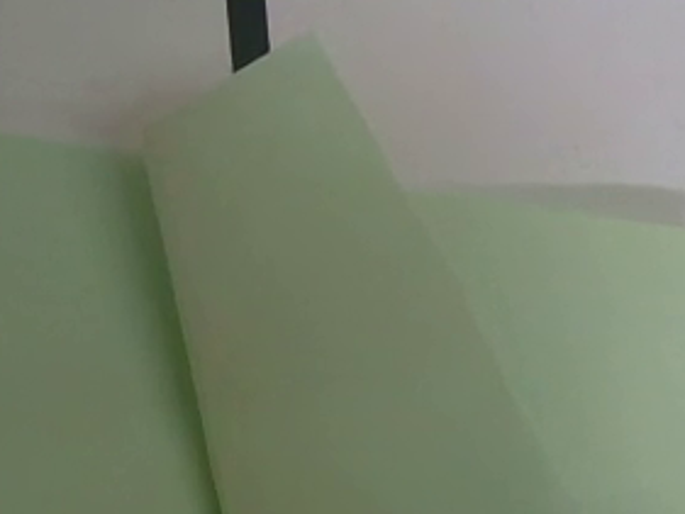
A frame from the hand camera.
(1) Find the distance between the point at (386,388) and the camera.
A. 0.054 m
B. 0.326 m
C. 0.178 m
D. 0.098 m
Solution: D. 0.098 m
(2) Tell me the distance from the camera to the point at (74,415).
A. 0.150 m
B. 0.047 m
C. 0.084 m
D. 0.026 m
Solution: C. 0.084 m
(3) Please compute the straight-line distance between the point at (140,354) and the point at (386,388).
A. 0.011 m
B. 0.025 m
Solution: B. 0.025 m
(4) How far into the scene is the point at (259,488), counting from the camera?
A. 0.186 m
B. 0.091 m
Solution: B. 0.091 m
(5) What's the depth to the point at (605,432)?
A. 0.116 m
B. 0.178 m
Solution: A. 0.116 m
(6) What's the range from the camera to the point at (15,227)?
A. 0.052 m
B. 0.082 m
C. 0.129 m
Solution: B. 0.082 m
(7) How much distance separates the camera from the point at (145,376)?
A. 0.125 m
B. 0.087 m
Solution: B. 0.087 m
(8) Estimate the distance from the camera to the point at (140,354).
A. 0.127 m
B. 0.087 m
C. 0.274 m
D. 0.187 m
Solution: B. 0.087 m
